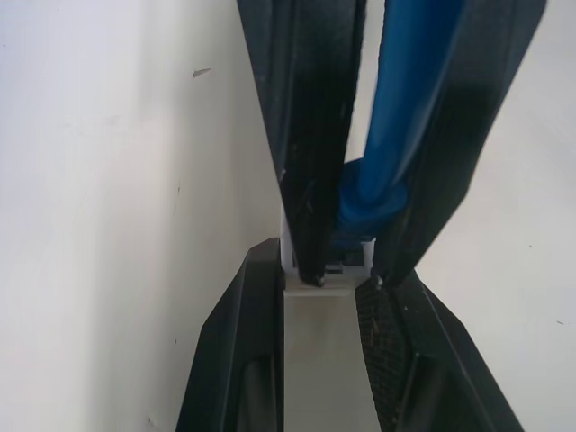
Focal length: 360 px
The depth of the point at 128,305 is 11.2cm.
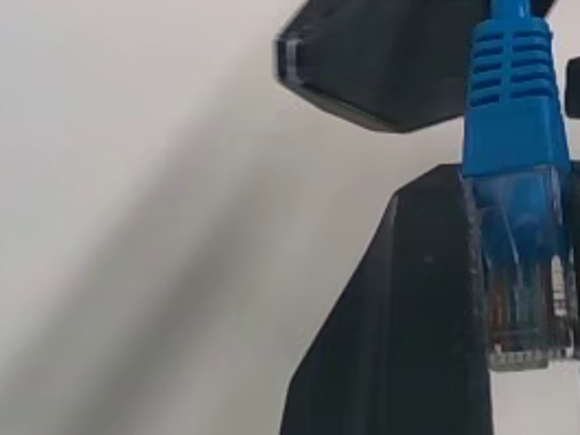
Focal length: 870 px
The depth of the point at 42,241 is 25.2cm.
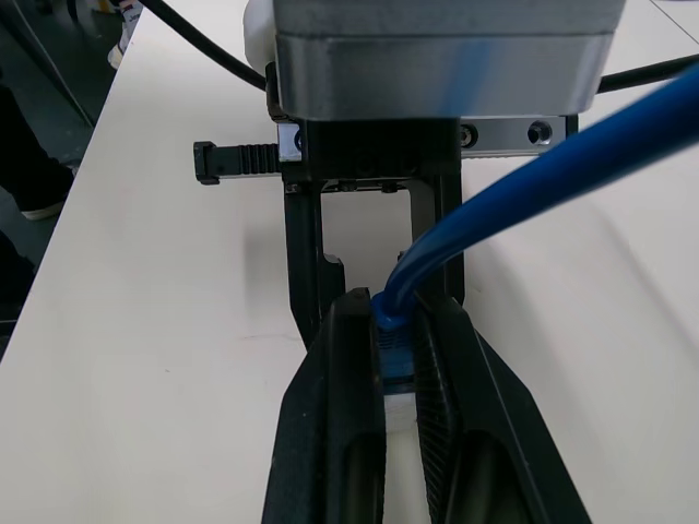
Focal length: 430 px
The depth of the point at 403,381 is 9.5cm.
